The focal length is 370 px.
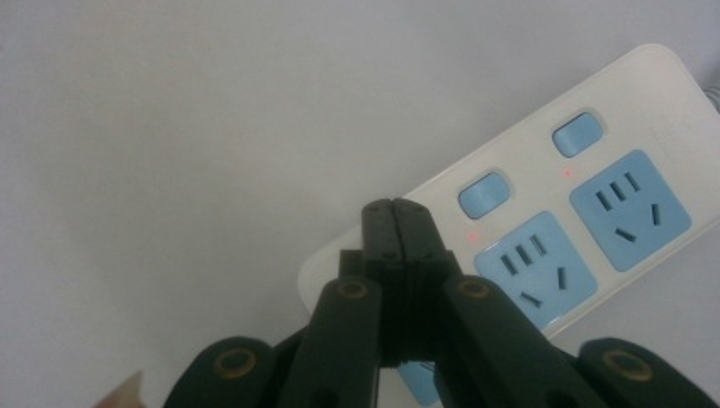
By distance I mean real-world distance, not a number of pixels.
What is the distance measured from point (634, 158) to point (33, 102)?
0.809ft

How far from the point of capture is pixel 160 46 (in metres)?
0.164

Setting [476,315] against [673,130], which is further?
[673,130]

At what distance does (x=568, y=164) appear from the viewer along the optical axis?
0.133 m

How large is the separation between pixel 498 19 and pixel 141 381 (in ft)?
0.726

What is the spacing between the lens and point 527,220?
0.131 metres

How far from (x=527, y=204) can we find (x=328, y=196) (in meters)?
0.079

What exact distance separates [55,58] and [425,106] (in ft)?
0.543

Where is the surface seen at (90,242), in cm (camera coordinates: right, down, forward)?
(-11.5, 1.6, 15.6)

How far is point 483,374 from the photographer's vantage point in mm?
54

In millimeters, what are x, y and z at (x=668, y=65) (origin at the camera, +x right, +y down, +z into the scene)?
(116, -52, 138)

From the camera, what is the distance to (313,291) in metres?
0.129

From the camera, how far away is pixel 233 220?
0.158 meters

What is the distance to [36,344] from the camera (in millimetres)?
153

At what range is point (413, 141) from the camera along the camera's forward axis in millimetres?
163

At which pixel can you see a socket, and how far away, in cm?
(534, 266), 13.0 cm

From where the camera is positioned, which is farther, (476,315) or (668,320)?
(668,320)
